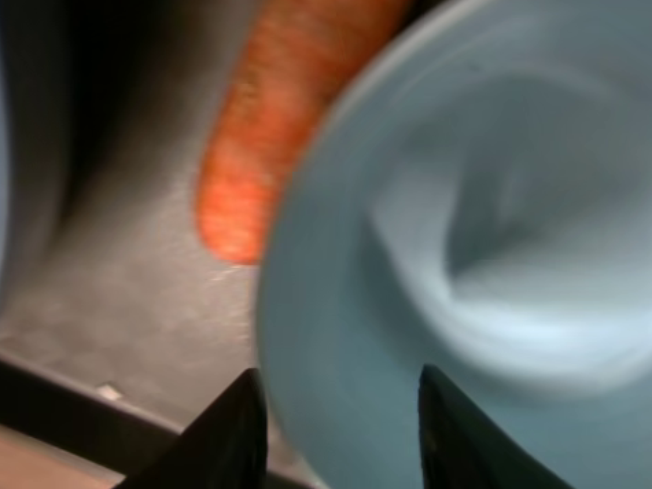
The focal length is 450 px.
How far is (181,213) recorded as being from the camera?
0.122m

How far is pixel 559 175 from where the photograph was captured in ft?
0.333

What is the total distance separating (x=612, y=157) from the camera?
99 millimetres

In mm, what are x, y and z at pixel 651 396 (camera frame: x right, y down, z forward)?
(93, 43, 125)

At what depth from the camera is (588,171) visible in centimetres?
10.1

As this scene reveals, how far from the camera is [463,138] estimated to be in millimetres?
98

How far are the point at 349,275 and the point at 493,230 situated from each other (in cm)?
3.7

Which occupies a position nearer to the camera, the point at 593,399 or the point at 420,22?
the point at 420,22

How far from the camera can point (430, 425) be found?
8.1cm

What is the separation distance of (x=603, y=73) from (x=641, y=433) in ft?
0.346

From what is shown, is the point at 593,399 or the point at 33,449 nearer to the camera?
the point at 593,399

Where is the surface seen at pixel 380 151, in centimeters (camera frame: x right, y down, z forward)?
(1.2, -2.0, 9.6)

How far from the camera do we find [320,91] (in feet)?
0.270

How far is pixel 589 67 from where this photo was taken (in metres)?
0.091

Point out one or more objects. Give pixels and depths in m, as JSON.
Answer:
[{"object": "carrot", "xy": [283, 121], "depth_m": 0.083}]

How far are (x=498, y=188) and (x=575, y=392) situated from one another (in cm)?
6.8
